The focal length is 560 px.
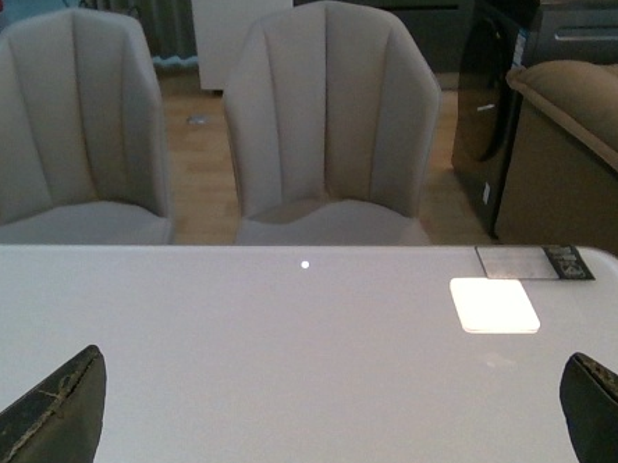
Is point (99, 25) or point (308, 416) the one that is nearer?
point (308, 416)

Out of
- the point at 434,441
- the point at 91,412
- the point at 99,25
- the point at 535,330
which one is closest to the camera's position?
the point at 91,412

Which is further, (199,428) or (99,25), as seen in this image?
(99,25)

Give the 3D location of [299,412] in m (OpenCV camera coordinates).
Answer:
(-0.009, 0.174, 0.528)

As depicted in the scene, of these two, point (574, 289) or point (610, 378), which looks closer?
point (610, 378)

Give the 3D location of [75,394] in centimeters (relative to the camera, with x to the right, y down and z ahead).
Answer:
(-3.6, 2.5, 8.4)

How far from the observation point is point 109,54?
1.184 metres

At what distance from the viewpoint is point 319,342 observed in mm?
613

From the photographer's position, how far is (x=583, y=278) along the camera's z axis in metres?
0.715

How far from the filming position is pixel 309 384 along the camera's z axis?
0.560m

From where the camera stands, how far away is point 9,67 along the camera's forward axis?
3.864 ft

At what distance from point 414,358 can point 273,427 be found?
0.174 meters

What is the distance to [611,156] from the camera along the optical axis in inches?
50.04

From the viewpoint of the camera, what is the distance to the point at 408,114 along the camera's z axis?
1181 millimetres

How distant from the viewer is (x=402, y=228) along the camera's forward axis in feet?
4.293

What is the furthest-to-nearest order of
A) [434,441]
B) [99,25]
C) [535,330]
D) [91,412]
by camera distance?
[99,25] > [535,330] > [434,441] > [91,412]

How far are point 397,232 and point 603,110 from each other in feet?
1.892

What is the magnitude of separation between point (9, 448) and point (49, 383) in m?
0.015

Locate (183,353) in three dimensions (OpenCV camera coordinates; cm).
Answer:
(-13.7, 13.3, 59.4)

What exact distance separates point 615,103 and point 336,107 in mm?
668

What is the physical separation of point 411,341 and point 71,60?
0.999 m

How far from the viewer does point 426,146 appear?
1.213m

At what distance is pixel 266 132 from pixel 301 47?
19.3 centimetres
